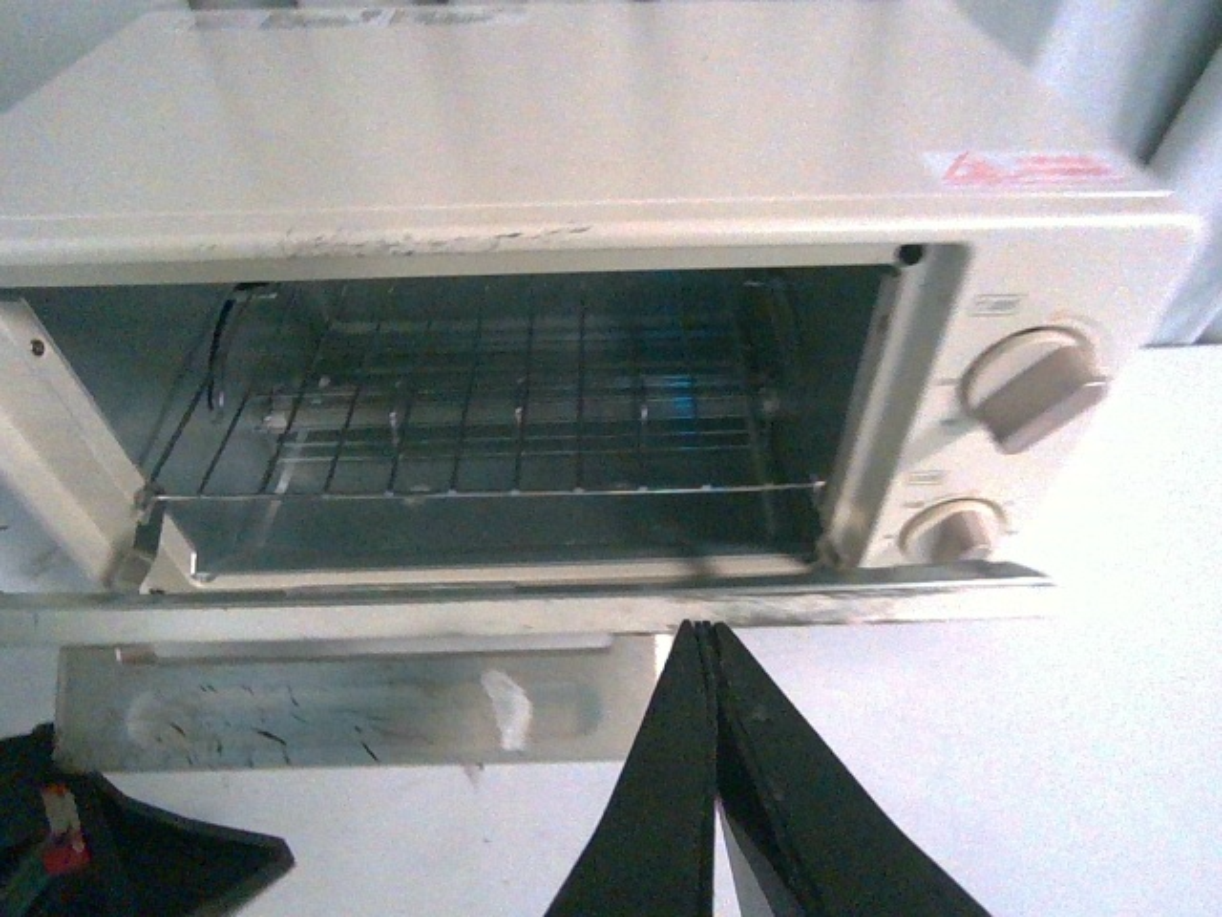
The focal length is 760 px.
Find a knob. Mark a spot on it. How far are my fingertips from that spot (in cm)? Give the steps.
Where the fingertips would meet: at (672, 639), depth: about 10.0 cm
Knob: at (1037, 381), depth: about 21.9 cm
Ahead = object depth - fingertip depth = 21.9 - 10.0 = 11.9 cm
Right of the fingertips: about 11.5 cm
Down from the fingertips: about -4.8 cm
Distance = sqrt(ahead^2 + right^2 + down^2) = sqrt(11.9^2 + 11.5^2 + (-4.8)^2) = 17.2 cm
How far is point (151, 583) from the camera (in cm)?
29.7
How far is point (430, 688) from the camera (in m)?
0.16
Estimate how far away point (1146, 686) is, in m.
0.33
